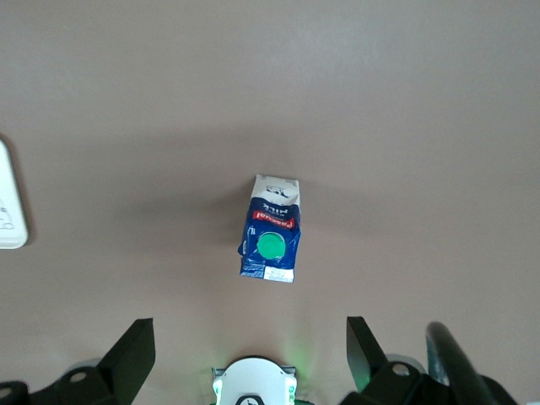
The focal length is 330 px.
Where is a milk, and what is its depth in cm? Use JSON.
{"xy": [272, 228], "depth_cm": 40.9}
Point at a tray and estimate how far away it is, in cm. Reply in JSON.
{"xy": [8, 202], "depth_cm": 58.9}
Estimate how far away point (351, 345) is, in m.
0.14
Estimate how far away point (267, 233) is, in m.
0.40
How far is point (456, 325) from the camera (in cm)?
68.0
